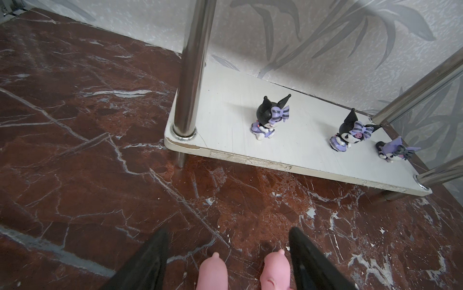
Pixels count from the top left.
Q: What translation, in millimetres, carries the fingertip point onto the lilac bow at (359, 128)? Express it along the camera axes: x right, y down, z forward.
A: [192, -73, 147]
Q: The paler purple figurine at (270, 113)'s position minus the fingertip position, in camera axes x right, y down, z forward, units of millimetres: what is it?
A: [50, -86, 104]
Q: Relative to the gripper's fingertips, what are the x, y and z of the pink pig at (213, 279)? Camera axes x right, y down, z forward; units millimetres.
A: [-16, 71, 62]
